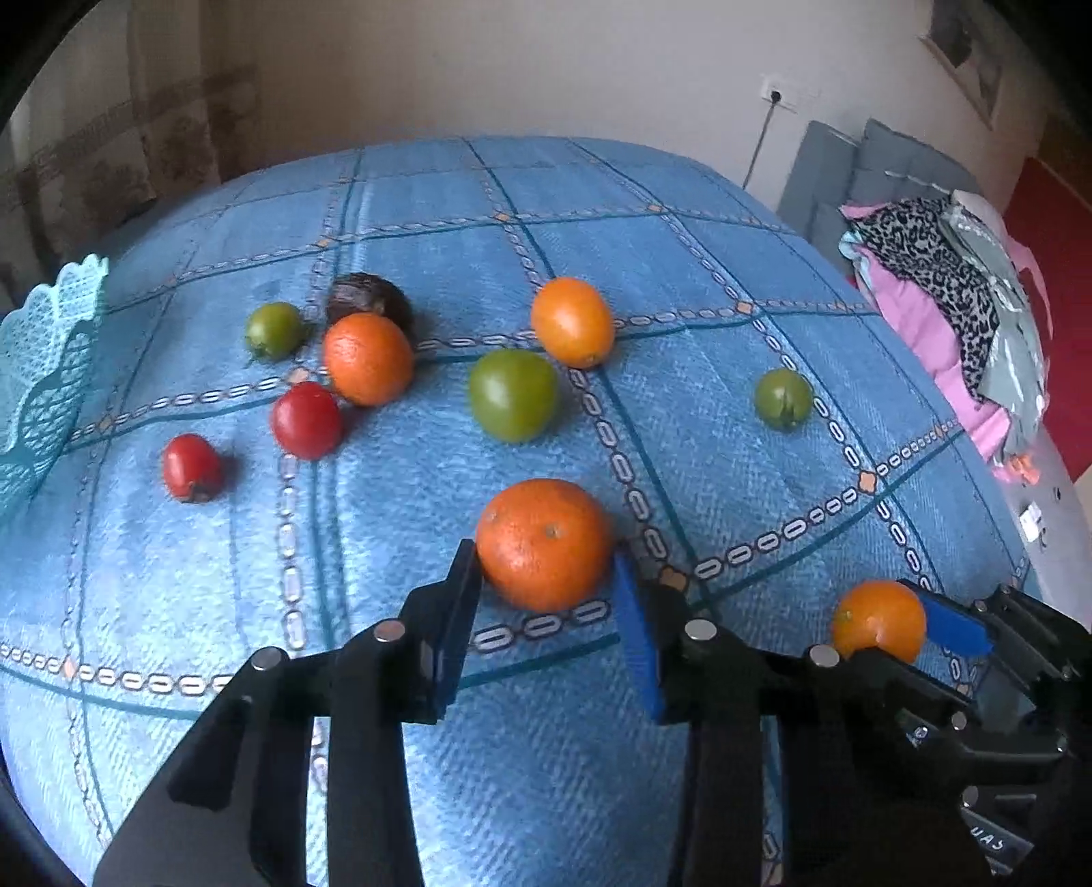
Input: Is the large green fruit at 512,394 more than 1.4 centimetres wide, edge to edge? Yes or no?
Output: Yes.
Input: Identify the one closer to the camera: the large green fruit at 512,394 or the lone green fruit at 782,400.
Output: The large green fruit.
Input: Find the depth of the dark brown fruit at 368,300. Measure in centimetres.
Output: 15.6 centimetres.
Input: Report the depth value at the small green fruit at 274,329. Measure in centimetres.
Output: 15.8 centimetres.
